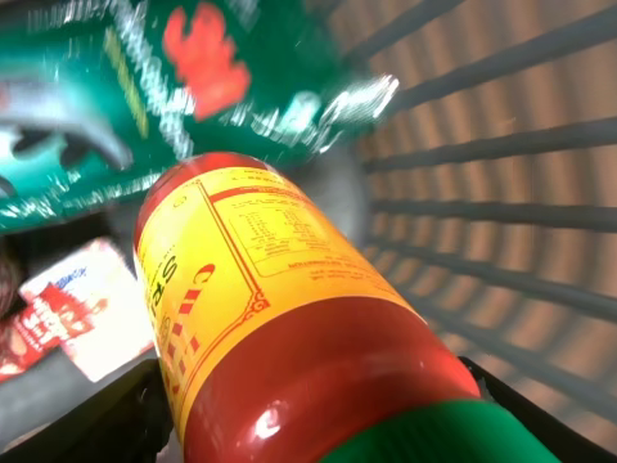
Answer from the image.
> Estimate the camera's range to the spot at (401, 120). Reply in plain English.
Approximately 24.4cm.
> Estimate the camera's range to the spot at (41, 117). Reply in plain English.
Approximately 20.4cm.
> Estimate the camera's range to the spot at (189, 79). Reply in plain English.
Approximately 22.0cm.
> Estimate the camera's range to the spot at (161, 257). Reply in plain English.
Approximately 10.2cm.
